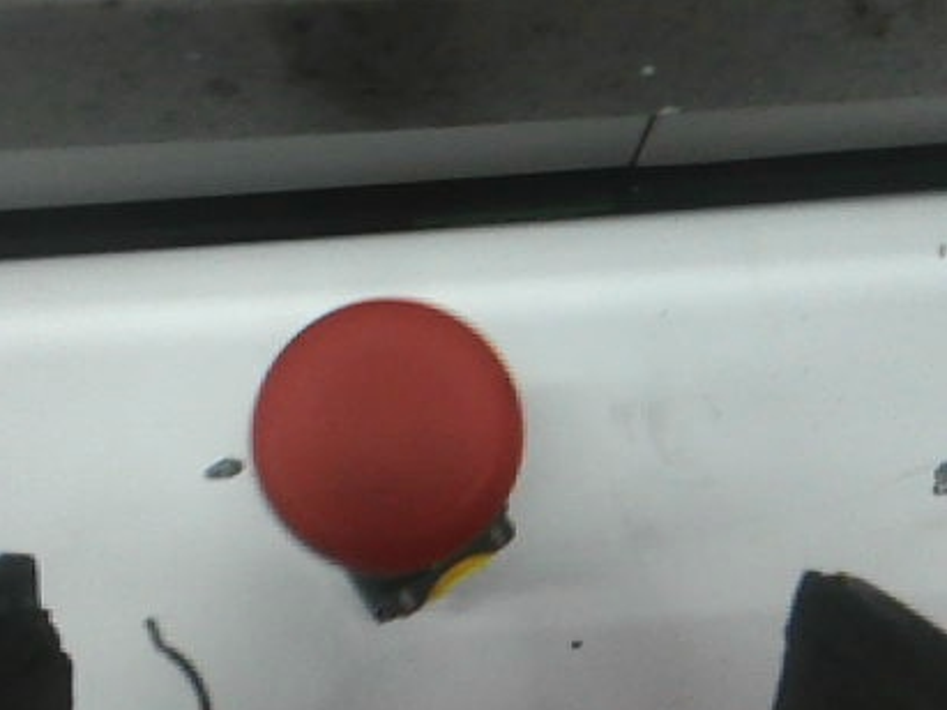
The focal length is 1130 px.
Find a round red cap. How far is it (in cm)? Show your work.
Location: (385, 425)
Endpoints: (293, 340), (483, 531)
Size in the image = √((483 - 293)² + (531 - 340)²) = 269 px
True size ≈ 3.8 cm
Distance = focal length · true size / size in the image = 1130 · 3.8 / 269 = 16.0 cm
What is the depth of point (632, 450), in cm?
23.0
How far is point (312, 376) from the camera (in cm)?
15.8
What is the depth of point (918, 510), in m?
0.228
